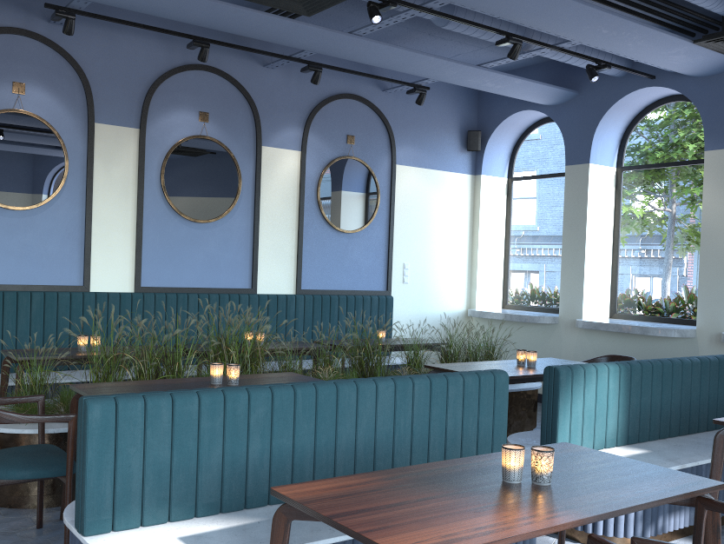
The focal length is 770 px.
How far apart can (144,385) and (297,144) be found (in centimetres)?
442

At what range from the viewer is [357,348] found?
20.5ft

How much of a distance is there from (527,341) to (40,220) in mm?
5439

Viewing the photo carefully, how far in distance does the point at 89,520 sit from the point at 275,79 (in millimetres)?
6022

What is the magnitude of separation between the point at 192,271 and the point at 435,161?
135 inches

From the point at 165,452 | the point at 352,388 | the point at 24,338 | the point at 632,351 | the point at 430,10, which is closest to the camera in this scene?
the point at 165,452

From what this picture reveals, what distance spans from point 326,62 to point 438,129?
5.71ft

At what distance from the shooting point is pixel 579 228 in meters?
8.48

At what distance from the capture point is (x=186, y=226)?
7.47 metres

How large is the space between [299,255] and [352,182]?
42.4 inches

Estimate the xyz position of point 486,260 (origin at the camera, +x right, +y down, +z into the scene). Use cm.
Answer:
(158, -15, 980)

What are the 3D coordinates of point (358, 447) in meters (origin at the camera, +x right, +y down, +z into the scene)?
(-0.01, 0.79, 3.47)

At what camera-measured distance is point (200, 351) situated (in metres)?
5.79

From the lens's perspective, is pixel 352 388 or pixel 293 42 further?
pixel 293 42

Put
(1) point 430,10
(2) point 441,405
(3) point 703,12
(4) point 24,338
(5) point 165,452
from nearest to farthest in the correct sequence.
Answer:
(5) point 165,452, (2) point 441,405, (1) point 430,10, (4) point 24,338, (3) point 703,12

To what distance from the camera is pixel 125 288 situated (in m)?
7.13

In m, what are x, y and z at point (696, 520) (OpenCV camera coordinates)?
(1.16, 0.86, 2.68)

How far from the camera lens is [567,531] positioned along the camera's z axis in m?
4.30

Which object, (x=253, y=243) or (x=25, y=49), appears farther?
(x=253, y=243)

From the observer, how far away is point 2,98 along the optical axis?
6.45m

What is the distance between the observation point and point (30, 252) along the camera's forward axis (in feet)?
21.7

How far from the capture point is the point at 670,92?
8046 millimetres

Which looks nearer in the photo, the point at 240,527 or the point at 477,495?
the point at 477,495
